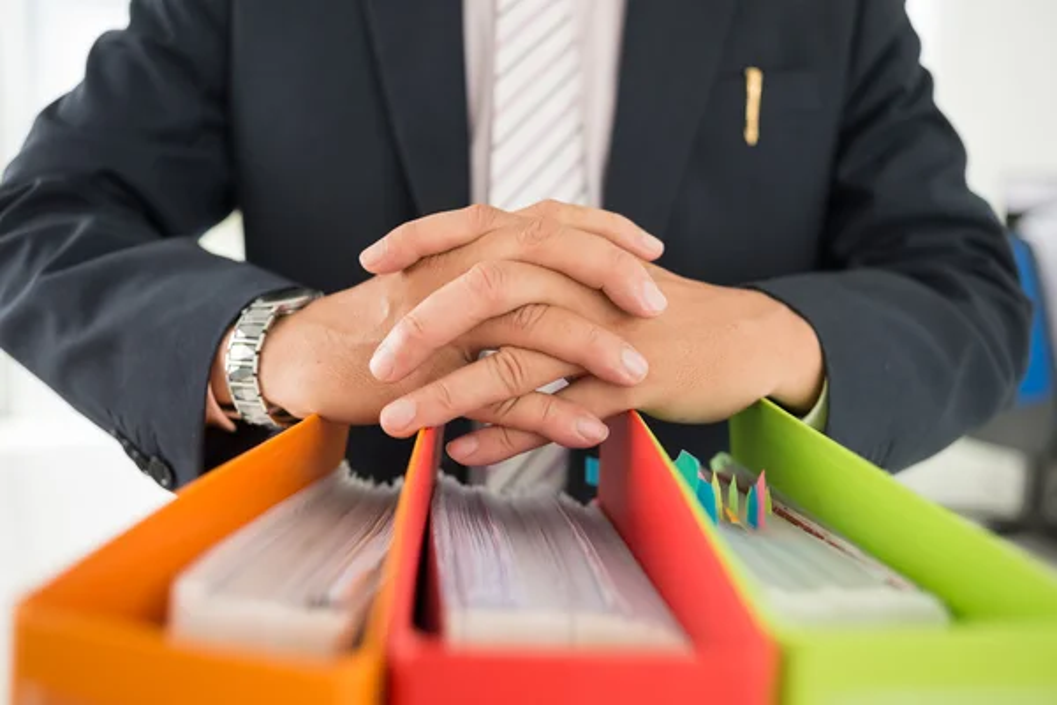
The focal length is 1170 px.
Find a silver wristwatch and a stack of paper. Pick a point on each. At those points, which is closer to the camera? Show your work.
Silver wristwatch: at (251, 356), depth ≈ 55.5 cm
Stack of paper: at (804, 556), depth ≈ 40.6 cm
Comparison: 40.6 < 55.5
Answer: stack of paper
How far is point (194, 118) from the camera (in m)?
0.73
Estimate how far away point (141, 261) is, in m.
0.61
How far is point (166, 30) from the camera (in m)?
0.72
